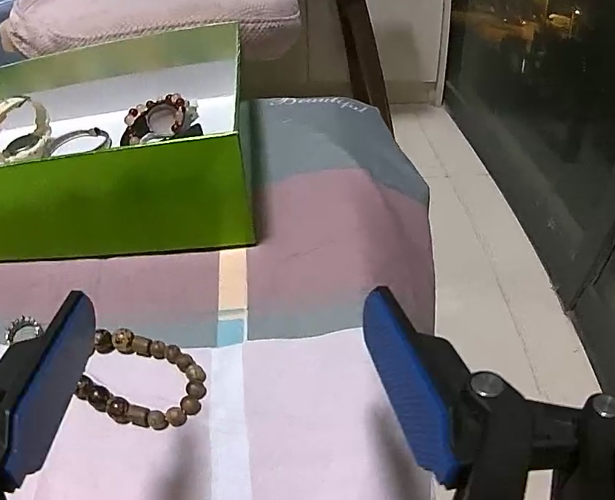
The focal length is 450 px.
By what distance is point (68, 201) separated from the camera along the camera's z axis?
0.218 m

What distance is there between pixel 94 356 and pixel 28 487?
76 millimetres

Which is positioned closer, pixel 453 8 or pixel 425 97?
pixel 453 8

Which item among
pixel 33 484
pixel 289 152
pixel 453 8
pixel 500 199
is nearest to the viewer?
pixel 33 484

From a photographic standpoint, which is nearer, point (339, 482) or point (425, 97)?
point (339, 482)

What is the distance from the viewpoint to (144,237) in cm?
24.4

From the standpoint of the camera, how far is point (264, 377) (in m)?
0.196

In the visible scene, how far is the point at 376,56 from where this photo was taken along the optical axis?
895 mm

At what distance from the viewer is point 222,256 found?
25.3 cm

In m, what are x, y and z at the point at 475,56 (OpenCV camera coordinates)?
(0.459, -0.481, 1.047)

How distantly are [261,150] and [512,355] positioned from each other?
58.0 cm

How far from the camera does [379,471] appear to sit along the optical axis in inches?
6.51

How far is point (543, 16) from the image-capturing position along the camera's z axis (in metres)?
0.725

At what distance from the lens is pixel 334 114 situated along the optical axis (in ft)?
1.186

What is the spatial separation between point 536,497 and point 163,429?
0.584 meters

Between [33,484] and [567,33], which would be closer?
[33,484]

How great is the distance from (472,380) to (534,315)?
2.505ft

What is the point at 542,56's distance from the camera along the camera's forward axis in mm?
764

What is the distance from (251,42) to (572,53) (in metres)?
0.618

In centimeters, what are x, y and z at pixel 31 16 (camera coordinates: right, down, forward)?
(-33.7, -28.3, 42.5)

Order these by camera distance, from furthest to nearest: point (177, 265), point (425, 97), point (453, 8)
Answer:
point (425, 97), point (453, 8), point (177, 265)

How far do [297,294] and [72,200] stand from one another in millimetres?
130

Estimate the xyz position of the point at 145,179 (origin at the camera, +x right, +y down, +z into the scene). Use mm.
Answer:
(-82, -35, 216)
